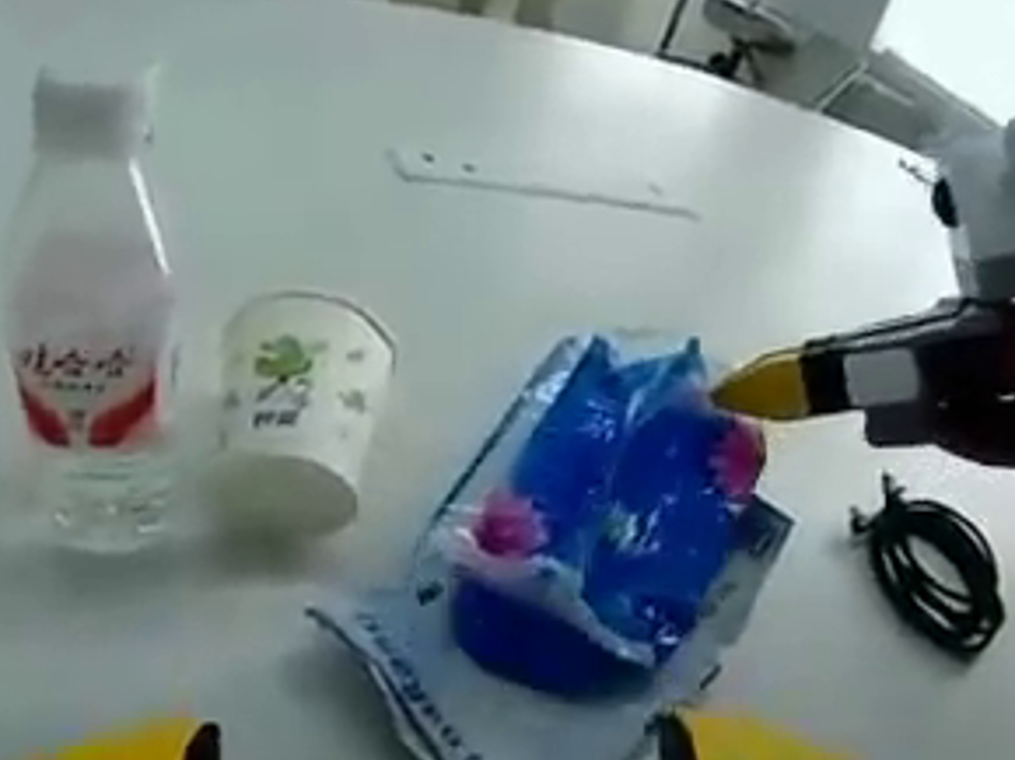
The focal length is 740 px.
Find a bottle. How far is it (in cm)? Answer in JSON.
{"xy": [89, 278], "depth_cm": 17.5}
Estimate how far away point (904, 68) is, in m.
2.294
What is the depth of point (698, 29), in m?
2.869
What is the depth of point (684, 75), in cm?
113.9
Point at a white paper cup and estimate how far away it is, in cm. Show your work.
Location: (306, 358)
Edges: (286, 534), (316, 294)
Size in pixels = sqrt((316 - 286)^2 + (534 - 294)^2) = 242 px
Real size: about 9.4 cm
Depth = focal length * real size / size in pixels = 740 * 9.4 / 242 = 28.7 cm
